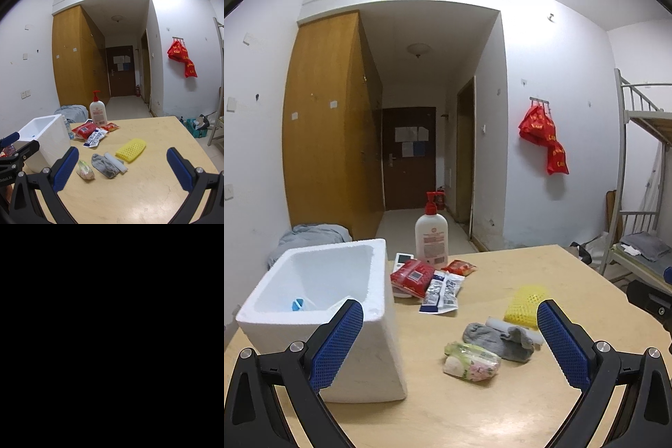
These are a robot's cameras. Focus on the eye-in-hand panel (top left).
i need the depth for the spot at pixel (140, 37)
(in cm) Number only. 252.3
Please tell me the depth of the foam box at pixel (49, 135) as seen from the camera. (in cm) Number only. 28.6
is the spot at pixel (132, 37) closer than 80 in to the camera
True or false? False.
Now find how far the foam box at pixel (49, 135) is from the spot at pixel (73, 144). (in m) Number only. 0.187
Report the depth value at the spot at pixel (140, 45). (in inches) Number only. 107.0
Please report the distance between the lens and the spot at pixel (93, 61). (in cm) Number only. 221.2
